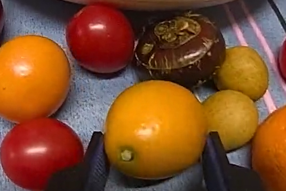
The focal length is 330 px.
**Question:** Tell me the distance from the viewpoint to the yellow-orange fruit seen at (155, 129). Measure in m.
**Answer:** around 0.101 meters

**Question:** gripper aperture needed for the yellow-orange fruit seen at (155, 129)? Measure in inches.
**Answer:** around 1.4 inches

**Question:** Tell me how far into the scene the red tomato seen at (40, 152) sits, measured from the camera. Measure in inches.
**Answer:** around 4.0 inches

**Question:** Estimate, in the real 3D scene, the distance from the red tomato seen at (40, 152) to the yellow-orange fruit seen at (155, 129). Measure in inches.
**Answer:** around 1.5 inches

